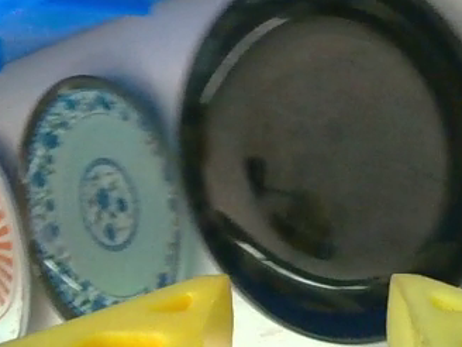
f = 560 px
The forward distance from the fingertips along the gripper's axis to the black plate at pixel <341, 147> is 12 cm.
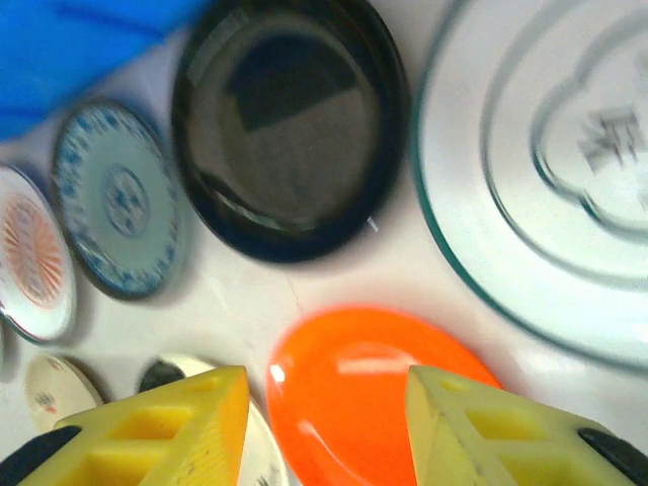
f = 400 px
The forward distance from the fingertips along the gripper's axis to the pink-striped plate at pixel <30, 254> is 27 cm.
